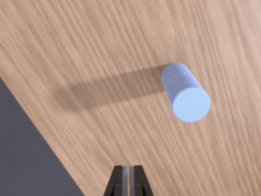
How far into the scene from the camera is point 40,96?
29.4cm

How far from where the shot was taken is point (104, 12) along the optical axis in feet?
0.844

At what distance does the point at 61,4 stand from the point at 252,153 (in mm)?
299

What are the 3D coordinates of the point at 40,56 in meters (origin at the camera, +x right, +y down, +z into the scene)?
(-0.101, -0.047, 0.275)

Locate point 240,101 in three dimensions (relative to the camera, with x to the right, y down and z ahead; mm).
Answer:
(133, 4, 294)

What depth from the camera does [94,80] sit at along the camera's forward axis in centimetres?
28.6

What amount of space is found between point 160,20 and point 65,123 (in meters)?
0.168

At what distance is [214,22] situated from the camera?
26.0cm

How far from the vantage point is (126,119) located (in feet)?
1.001

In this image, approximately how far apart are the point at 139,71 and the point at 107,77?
3.8 centimetres

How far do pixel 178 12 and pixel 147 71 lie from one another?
70mm

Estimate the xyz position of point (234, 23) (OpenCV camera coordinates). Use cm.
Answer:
(11.1, -7.9, 26.0)

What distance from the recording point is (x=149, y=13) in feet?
0.844

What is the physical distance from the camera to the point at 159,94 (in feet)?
0.957

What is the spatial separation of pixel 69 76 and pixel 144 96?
0.300ft

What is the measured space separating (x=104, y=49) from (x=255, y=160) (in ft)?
0.811

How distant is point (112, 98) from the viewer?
294 mm

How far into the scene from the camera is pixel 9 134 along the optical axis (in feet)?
3.829
